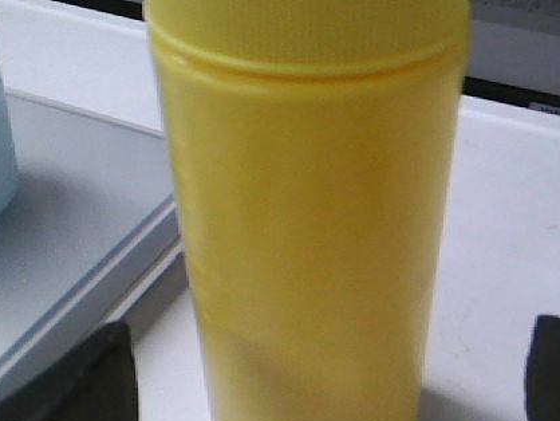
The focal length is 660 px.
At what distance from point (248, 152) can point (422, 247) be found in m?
0.049

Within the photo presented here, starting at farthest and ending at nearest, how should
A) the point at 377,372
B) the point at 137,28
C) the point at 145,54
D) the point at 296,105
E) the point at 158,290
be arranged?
the point at 137,28
the point at 145,54
the point at 158,290
the point at 377,372
the point at 296,105

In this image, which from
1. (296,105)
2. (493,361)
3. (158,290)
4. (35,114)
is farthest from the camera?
(35,114)

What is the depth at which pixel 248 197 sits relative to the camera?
12.0 cm

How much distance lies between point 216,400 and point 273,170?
0.265 feet

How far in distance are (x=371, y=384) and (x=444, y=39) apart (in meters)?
0.083

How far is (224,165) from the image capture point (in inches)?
4.64

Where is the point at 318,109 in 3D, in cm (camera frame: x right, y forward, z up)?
(0.6, 10.7, 1.7)

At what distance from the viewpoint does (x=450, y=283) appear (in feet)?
0.872

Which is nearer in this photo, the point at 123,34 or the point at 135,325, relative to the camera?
the point at 135,325

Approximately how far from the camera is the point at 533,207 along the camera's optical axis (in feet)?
0.988

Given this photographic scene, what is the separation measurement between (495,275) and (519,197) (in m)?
0.058

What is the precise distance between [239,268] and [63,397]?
4.7 centimetres

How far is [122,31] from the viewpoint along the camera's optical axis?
47.1cm

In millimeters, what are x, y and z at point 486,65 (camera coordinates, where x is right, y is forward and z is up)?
(122, 379, 86)

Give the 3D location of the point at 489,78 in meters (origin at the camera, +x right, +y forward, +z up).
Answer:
(0.125, 0.384, 0.079)

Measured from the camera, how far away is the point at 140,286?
0.796 feet

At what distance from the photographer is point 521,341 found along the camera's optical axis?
24.0 cm

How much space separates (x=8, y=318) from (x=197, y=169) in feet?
0.387

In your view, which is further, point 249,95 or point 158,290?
point 158,290

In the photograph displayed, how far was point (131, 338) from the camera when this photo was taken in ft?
0.361

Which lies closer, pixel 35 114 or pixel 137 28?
pixel 35 114

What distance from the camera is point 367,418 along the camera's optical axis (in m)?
0.163
